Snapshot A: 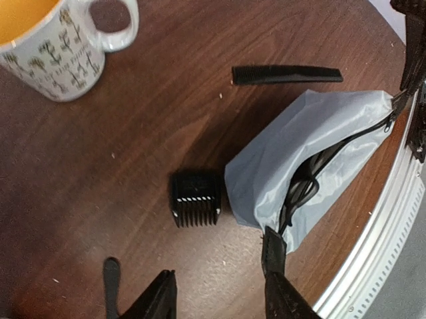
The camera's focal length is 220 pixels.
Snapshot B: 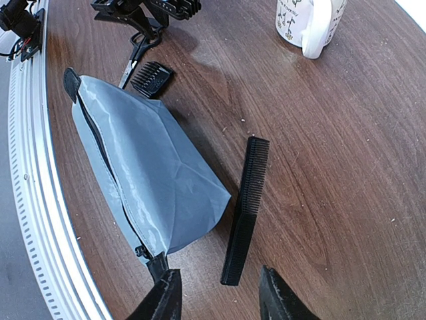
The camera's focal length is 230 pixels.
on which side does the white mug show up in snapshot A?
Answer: Left
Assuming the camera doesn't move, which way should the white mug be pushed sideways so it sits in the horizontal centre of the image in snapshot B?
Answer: Left
